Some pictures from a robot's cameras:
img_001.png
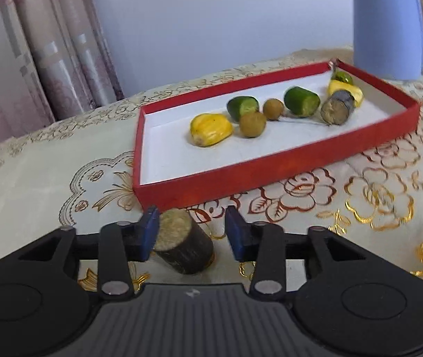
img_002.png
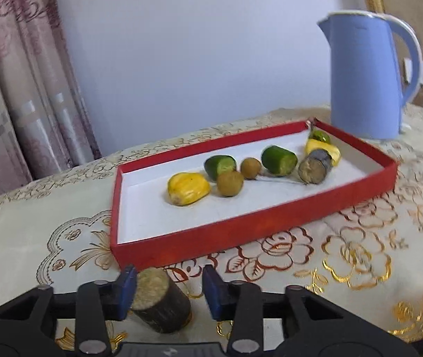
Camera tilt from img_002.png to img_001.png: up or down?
down

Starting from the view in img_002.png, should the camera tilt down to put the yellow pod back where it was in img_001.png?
yes

